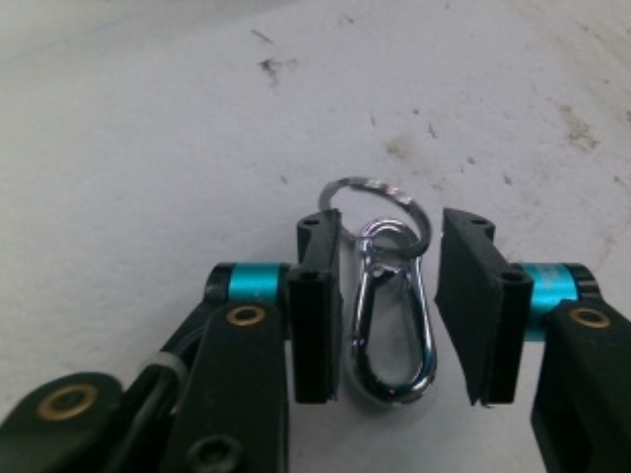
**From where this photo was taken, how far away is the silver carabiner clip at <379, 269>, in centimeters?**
Somewhere near 10.6 cm.

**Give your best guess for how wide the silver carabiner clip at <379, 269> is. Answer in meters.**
Maybe 0.018 m.

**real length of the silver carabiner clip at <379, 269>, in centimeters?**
I'd guess 4.8 cm.

